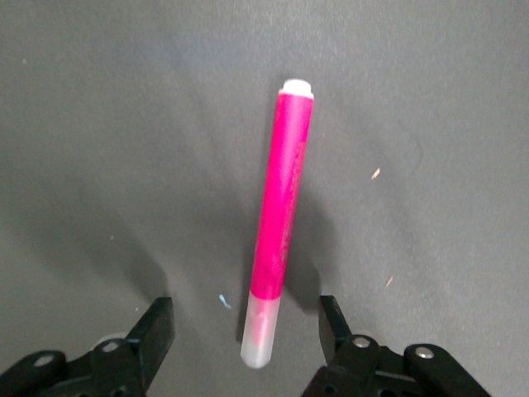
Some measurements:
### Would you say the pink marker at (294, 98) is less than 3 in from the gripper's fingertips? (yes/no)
no

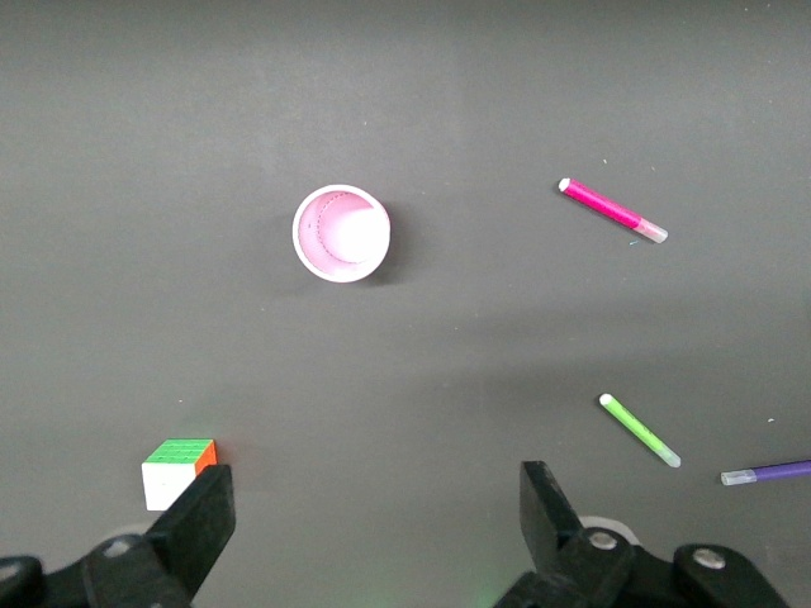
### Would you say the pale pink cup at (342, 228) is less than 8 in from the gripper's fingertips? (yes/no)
no

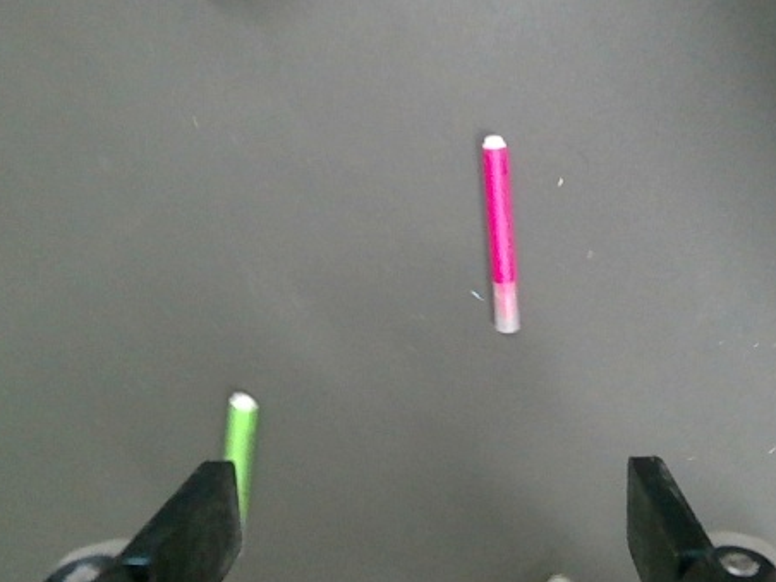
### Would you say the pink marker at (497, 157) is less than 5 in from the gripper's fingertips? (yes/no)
no

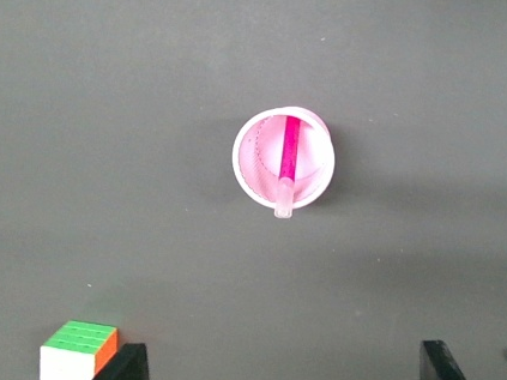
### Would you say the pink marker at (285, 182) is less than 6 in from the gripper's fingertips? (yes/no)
no

